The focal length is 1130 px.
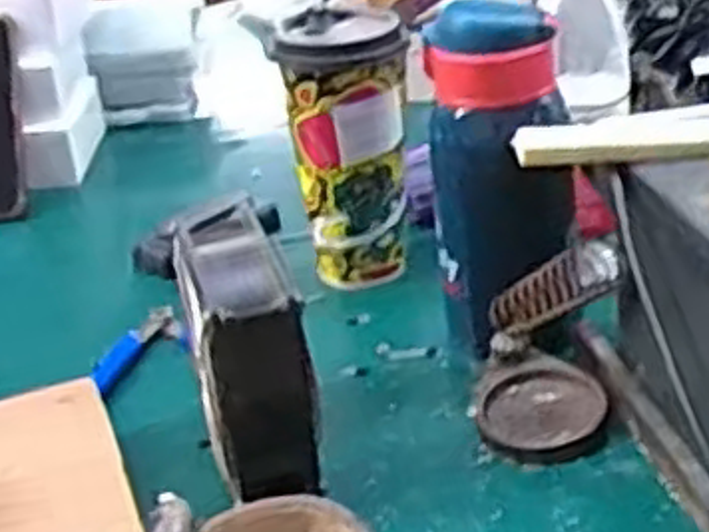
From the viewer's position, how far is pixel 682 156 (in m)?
0.547

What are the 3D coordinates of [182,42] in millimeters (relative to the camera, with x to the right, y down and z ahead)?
(-158, -206, 1053)

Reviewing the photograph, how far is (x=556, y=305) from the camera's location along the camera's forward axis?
1.968ft

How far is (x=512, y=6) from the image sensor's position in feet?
1.919

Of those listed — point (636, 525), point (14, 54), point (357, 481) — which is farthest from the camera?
point (14, 54)

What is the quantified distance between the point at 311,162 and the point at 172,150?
1.233 feet

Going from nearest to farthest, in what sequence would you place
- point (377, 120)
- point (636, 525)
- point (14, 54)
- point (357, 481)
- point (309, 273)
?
point (636, 525) < point (357, 481) < point (377, 120) < point (309, 273) < point (14, 54)

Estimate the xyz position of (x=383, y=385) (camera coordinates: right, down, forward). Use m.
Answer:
(0.017, 0.068, 0.645)

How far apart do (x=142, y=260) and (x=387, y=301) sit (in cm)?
19.4

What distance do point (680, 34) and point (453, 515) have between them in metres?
0.380

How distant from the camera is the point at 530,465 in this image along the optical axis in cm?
56.3

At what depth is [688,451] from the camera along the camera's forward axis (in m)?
0.529

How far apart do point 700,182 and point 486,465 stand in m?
0.175

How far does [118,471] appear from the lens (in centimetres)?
54.8

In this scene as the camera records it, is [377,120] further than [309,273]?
No

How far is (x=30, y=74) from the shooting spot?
2.957 feet

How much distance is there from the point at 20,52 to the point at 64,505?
0.471 metres

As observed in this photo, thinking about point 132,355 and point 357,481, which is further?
point 132,355

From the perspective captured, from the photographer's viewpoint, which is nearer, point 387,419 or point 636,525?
point 636,525

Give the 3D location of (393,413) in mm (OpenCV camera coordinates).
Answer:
(22, 80, 618)

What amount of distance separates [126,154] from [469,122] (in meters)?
0.509

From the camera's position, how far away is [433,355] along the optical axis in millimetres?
665

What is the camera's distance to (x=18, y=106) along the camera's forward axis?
2.954 feet
